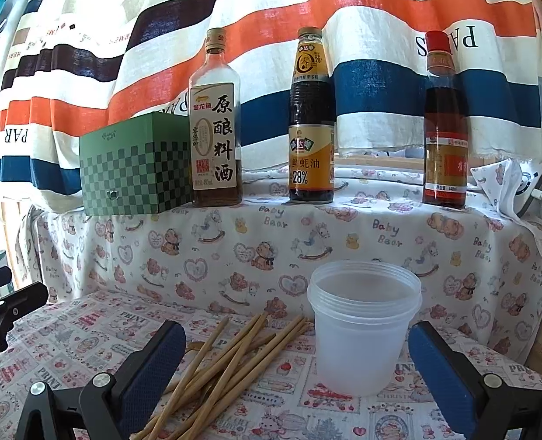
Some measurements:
From the translucent plastic tub seen at (363, 326) to the point at (103, 338) it is 31.6 cm.
The point at (486, 137) and the translucent plastic tub seen at (363, 326) differ in depth, and the closer of them is the translucent plastic tub seen at (363, 326).
The z-distance from the camera to the point at (381, 219) is 27.7 cm.
